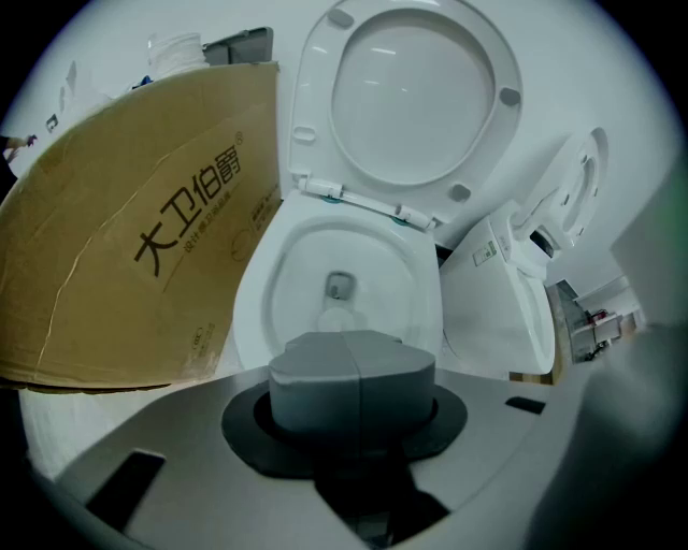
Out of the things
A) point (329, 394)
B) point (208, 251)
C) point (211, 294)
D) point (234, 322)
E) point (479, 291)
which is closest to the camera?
point (329, 394)

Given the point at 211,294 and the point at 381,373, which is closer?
the point at 381,373

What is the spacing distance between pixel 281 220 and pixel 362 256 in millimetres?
221

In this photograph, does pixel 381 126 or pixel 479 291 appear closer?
pixel 381 126

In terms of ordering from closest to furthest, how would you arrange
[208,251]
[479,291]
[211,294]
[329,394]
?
[329,394], [208,251], [211,294], [479,291]

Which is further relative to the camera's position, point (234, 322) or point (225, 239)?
point (225, 239)

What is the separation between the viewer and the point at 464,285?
0.582 m

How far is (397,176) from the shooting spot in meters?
0.264

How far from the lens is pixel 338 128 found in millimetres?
210

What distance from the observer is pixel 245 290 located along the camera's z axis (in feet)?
0.714

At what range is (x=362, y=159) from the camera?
250 millimetres

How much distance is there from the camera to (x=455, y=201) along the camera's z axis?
270 millimetres

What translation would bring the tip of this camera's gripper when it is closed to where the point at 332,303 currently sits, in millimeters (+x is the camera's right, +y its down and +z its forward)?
(-43, 25, 353)

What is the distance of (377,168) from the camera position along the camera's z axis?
259mm

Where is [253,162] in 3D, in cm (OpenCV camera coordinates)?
(-27.3, -33.9, 38.8)

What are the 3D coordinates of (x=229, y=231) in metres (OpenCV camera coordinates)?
(-0.325, -0.127, 0.394)

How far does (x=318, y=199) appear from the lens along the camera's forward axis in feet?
1.082

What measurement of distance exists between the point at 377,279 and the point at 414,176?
25.9cm

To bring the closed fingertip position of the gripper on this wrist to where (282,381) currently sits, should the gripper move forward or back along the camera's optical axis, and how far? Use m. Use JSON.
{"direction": "back", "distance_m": 0.046}

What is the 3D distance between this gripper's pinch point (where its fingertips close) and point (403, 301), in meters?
0.261

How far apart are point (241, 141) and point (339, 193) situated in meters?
0.311

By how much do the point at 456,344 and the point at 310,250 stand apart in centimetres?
73.5

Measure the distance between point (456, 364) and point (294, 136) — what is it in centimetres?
98.7

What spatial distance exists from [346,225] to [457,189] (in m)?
0.239

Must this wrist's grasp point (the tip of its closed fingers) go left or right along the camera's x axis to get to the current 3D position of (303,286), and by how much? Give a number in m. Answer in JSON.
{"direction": "left", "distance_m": 0.105}

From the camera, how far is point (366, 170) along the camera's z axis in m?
0.258

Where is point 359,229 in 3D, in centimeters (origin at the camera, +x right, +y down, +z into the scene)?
(3.4, -10.9, 36.8)
